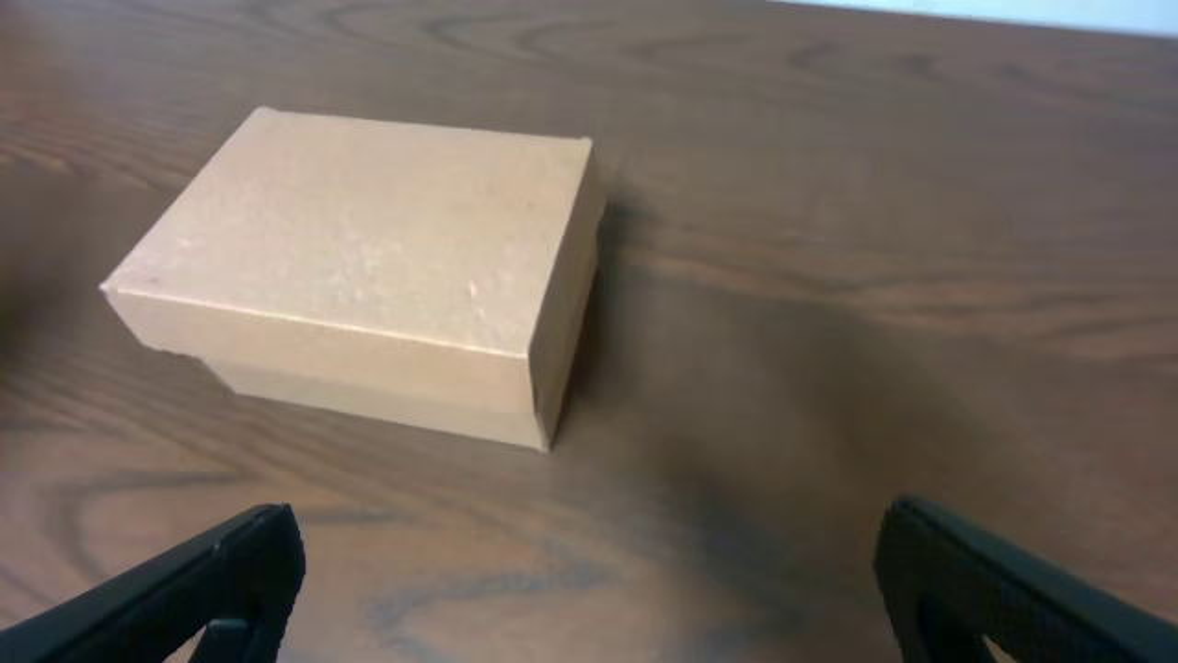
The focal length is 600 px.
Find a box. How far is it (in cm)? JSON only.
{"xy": [361, 266], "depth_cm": 25.9}
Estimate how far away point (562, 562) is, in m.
0.288
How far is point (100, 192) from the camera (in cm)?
44.7
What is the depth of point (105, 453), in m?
0.329
